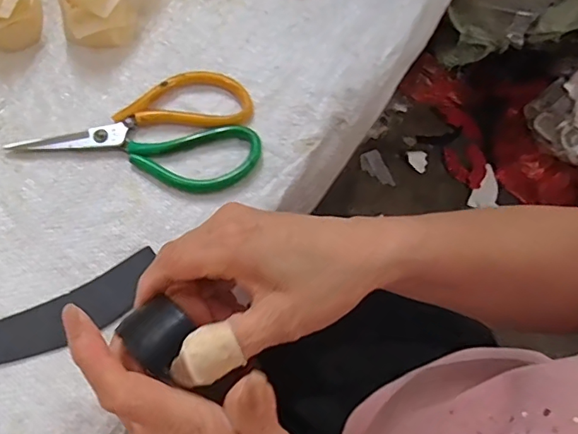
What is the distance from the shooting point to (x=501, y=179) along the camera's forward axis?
126.3 cm

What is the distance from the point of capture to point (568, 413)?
0.815ft

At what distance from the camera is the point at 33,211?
348mm

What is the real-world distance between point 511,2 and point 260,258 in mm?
985

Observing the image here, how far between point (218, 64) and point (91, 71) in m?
0.11

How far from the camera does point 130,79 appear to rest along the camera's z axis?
0.40 m

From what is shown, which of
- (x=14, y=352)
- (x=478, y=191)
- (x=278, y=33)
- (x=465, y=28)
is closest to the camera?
(x=14, y=352)

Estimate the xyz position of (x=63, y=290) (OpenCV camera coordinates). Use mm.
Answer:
(-160, 52, 330)

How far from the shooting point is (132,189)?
36.3 cm

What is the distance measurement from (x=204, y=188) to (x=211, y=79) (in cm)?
9.4

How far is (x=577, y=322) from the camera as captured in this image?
33.3 cm

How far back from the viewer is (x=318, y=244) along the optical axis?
0.803 ft

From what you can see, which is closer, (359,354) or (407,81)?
(359,354)

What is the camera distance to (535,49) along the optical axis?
115.7 cm

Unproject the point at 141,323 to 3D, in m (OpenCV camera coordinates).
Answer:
(-0.074, 0.053, 0.239)

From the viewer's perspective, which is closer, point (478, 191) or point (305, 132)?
point (305, 132)

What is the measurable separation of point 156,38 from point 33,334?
261 mm

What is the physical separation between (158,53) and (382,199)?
2.773ft

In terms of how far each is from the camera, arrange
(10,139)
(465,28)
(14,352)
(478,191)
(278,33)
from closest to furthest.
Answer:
(14,352)
(10,139)
(278,33)
(465,28)
(478,191)

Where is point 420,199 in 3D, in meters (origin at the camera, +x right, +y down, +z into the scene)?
(0.289, -0.042, 1.200)

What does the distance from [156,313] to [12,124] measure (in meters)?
0.24

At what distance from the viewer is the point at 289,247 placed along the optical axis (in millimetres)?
238
